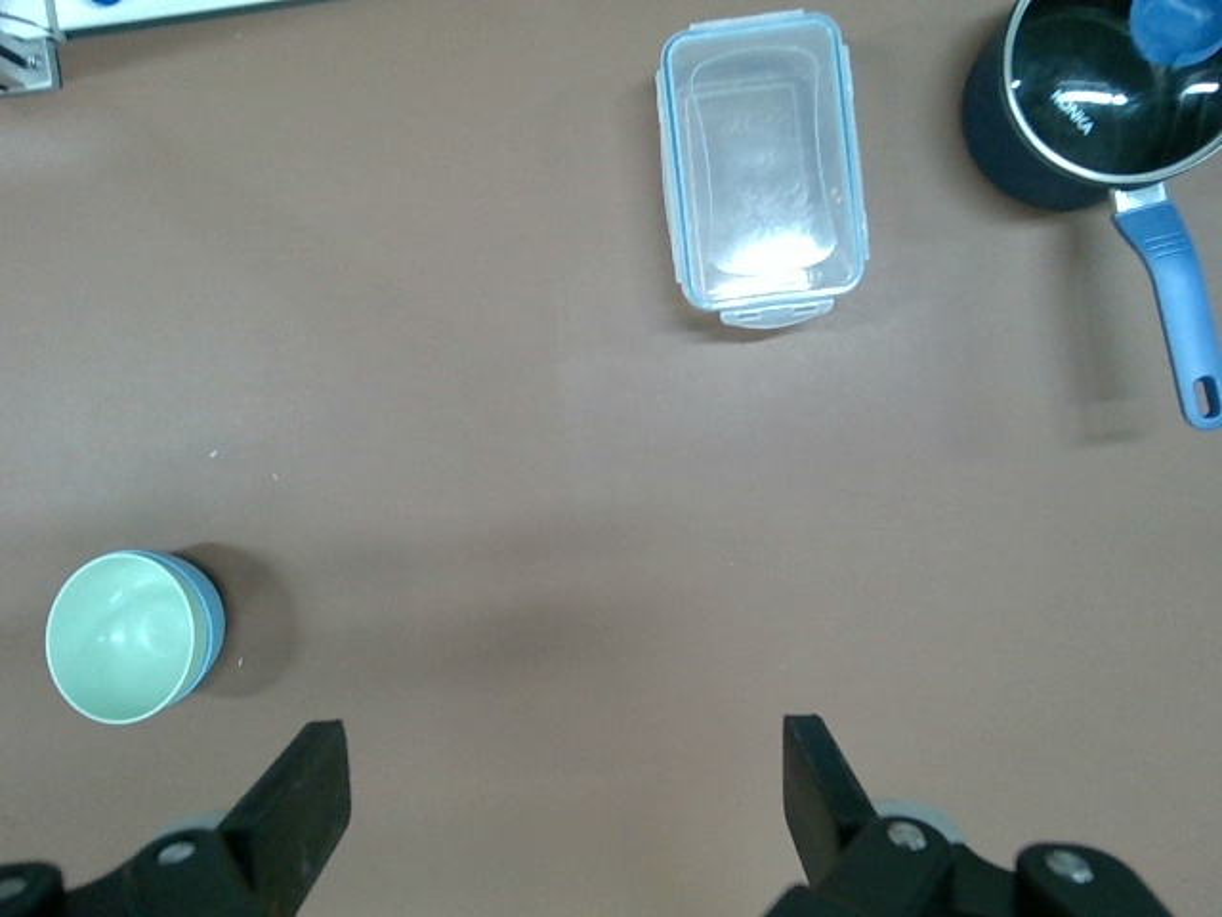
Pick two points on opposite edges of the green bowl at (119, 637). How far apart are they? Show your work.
Physical size ≈ 14.8 cm
Edges: (50, 674), (217, 590)
Size in the image = √((217 - 50)² + (674 - 590)²) = 187 px
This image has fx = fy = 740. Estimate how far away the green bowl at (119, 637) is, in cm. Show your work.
Distance = focal length · physical size / size in the image = 740 · 14.8 / 187 = 58.6 cm
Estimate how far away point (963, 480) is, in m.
0.600
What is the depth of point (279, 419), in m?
0.636
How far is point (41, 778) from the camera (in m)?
0.676
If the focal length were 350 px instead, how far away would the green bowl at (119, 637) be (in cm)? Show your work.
Distance = focal length · physical size / size in the image = 350 · 14.8 / 187 = 27.7 cm
